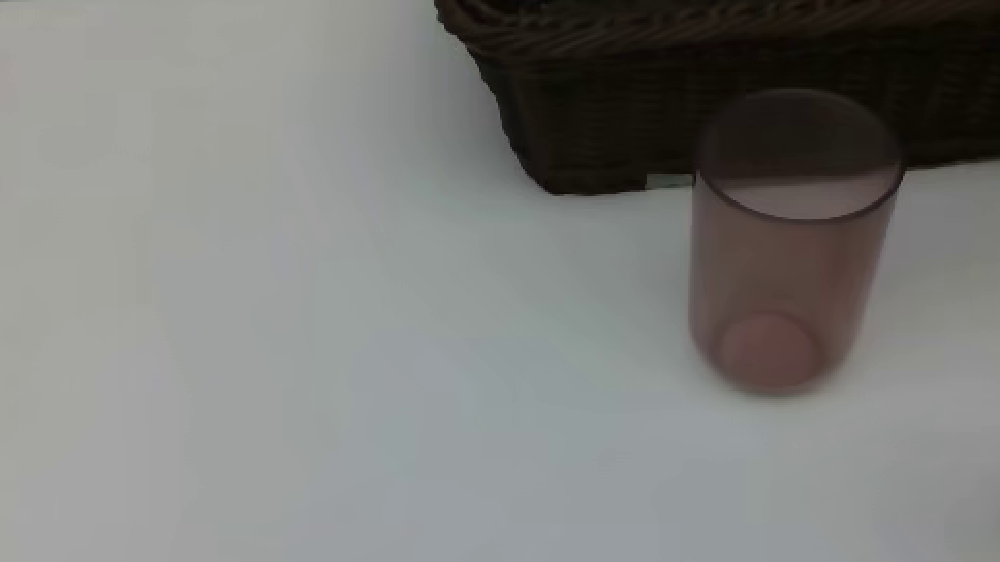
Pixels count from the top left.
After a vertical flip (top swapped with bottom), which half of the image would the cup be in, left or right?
right

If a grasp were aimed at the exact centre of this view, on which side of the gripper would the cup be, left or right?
right

